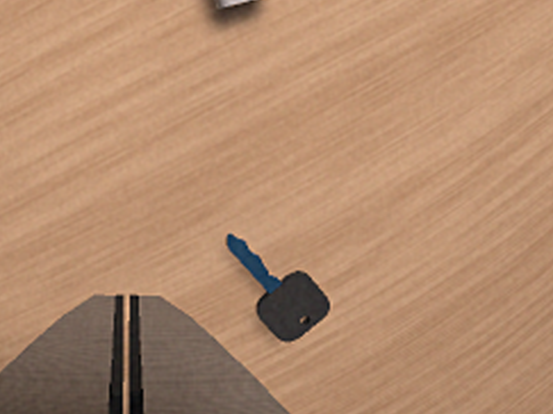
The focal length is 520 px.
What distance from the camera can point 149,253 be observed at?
0.557ft

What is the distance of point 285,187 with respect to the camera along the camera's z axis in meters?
0.176

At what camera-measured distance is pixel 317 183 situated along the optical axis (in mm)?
179

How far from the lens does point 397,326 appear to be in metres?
0.210

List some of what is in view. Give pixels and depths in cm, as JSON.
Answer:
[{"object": "key", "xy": [283, 296], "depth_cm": 18.5}]

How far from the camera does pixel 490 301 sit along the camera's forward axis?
22.2cm

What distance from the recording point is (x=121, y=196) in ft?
0.529

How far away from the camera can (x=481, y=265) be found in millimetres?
214

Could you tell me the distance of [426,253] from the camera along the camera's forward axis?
0.664 feet
